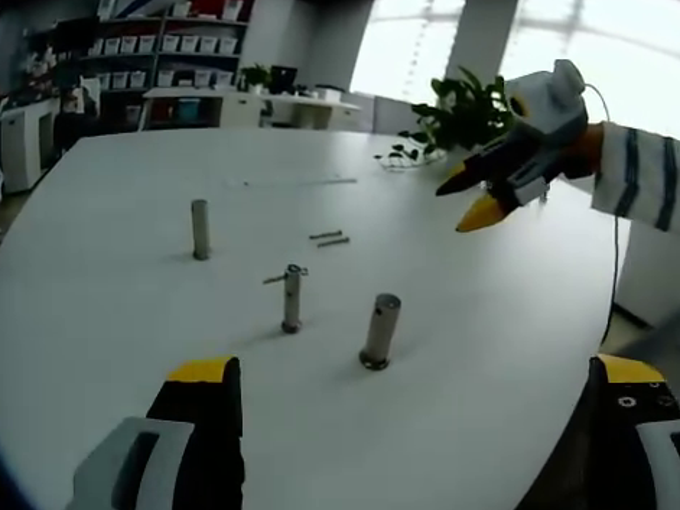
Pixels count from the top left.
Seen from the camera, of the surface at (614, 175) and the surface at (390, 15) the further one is the surface at (390, 15).
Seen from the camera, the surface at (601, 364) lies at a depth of 7.5 centimeters.
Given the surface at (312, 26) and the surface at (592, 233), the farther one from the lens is the surface at (312, 26).
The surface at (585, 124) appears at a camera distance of 20.8 centimeters.
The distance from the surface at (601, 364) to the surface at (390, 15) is 458.2 centimeters.
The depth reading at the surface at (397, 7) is 309.7 centimeters.
